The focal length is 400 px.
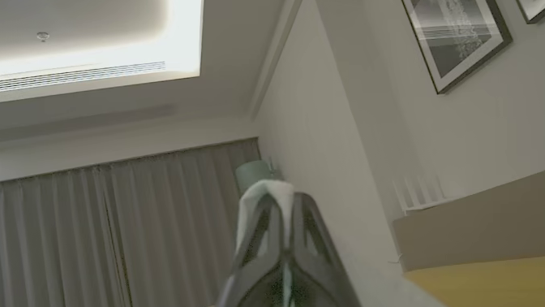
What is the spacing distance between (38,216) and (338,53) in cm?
282.8

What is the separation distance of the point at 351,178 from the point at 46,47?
2095mm

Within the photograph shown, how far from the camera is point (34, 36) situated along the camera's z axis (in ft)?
8.107

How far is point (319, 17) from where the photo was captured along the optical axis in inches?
85.16

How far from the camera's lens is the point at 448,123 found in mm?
1748

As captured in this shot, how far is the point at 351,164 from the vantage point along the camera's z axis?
6.916ft

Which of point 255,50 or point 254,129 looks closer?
point 255,50

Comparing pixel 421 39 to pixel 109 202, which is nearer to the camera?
pixel 421 39

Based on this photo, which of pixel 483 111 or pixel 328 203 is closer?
pixel 483 111

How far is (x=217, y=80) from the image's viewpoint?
329.4 centimetres

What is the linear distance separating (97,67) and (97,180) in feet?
3.592

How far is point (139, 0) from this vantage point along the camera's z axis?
7.919 feet

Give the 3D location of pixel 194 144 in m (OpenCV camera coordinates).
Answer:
(-0.732, -0.087, 3.766)

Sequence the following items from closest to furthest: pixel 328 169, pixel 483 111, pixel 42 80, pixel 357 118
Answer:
pixel 483 111
pixel 357 118
pixel 328 169
pixel 42 80

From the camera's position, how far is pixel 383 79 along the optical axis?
210.3 cm

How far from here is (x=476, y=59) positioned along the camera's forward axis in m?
1.509

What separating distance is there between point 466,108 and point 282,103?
62.09 inches

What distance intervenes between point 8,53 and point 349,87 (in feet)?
7.031

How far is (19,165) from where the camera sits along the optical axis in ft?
11.130

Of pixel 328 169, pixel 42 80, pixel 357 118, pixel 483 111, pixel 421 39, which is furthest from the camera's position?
pixel 42 80

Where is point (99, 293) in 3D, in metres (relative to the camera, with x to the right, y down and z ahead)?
(-1.420, 1.150, 3.224)

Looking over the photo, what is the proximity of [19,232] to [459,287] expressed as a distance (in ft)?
11.256

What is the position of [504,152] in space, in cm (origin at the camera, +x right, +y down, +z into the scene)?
(88.1, -0.5, 147.6)
